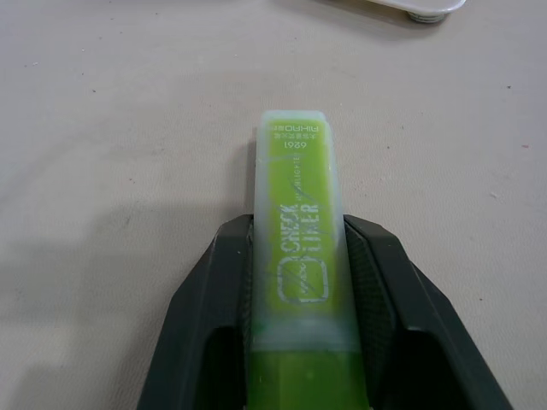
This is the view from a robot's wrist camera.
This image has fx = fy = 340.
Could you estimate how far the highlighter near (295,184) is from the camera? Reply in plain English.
About 101 mm.
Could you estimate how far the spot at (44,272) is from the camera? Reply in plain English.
About 102 mm.
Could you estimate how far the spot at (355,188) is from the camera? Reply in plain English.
About 111 mm.
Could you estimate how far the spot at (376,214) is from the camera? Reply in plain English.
About 105 mm.
